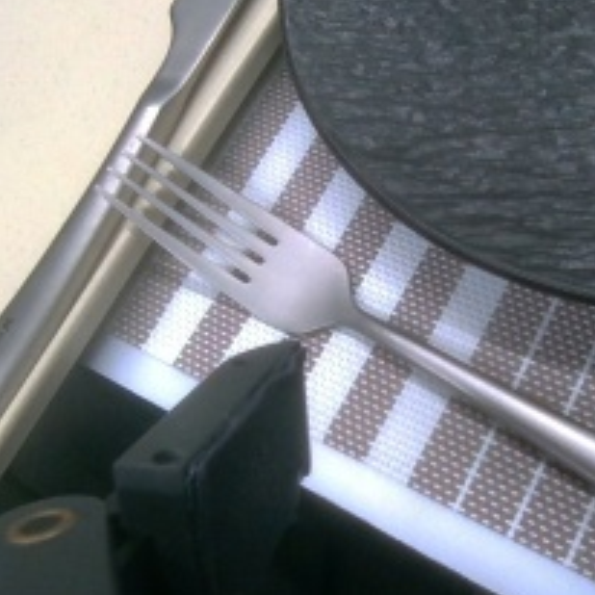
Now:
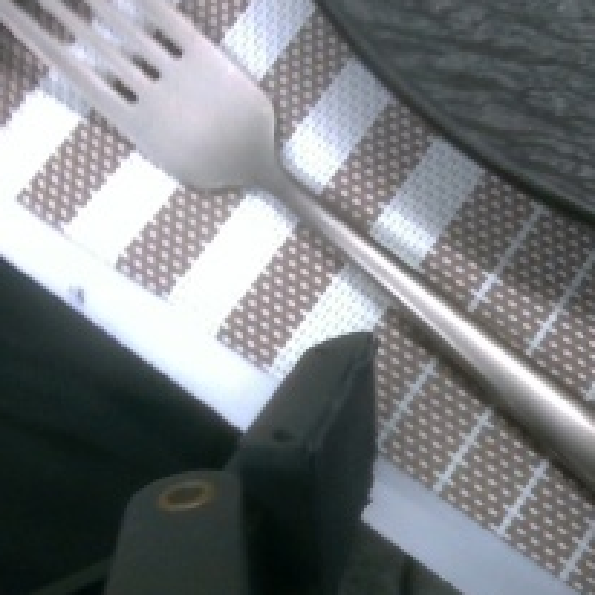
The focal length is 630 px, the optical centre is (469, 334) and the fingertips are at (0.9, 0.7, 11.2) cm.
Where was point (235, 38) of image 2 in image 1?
[312, 225]
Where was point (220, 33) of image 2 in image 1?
[302, 223]
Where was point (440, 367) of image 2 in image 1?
[497, 436]
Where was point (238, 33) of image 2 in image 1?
[314, 220]
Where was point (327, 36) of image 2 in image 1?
[377, 209]
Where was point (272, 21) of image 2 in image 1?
[337, 207]
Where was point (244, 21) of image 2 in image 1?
[317, 212]
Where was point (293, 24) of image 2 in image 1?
[351, 206]
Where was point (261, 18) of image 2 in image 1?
[329, 207]
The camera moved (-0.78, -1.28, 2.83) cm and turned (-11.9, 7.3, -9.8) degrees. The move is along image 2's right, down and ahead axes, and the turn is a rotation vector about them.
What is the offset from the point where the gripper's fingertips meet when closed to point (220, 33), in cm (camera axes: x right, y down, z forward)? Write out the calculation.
Same point in image 1: (302, 223)
Lens distortion: small
Without the rotation = (302, 223) rotated by (11.9, -7.3, 9.8) degrees = (234, 35)
Disparity in x = 234 - 220 = 14 px
Pixels from centre = 234 - 469 = -235 px
Depth = (focal length * move right - pixels from centre * move ahead) / disparity = (630 * (-0.78) - (-235) * 2.83) / 14 = (-491.4 - (-665.05)) / 14 = 173.65 / 14 = 12.4 cm
Right of the camera = (x - centre x) * depth / focal length = (220 - 469) * 12.4 / 630 = -4.9 cm
Down from the camera = (y - centre y) * depth / focal length = (33 - 334) * 12.4 / 630 = -5.9 cm
Offset = (right, down, depth) - fingertips = (-4.9, -5.9, 12.4) - (0.9, 0.7, 11.2) = (-5.8, -6.6, 1.2) cm
Between the fingers? no
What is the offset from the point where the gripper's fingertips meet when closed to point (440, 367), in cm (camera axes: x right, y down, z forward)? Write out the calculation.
Same point in image 1: (497, 436)
Lens distortion: small
Without the rotation = (497, 436) rotated by (11.9, -7.3, 9.8) degrees = (410, 301)
Disparity in y = 301 - 367 = -66 px
Pixels from centre = 301 - 334 = -33 px
Depth = (focal length * move down - pixels from centre * move ahead) / disparity = (630 * (-1.28) - (-33) * 2.83) / (-66) = (-806.4 - (-93.39)) / (-66) = -713.01 / (-66) = 10.8 cm
Right of the camera = (x - centre x) * depth / focal length = (440 - 469) * 10.8 / 630 = -0.5 cm
Down from the camera = (y - centre y) * depth / focal length = (367 - 334) * 10.8 / 630 = 0.6 cm
Offset = (right, down, depth) - fingertips = (-0.5, 0.6, 10.8) - (0.9, 0.7, 11.2) = (-1.4, -0.1, -0.4) cm
Between the fingers? yes
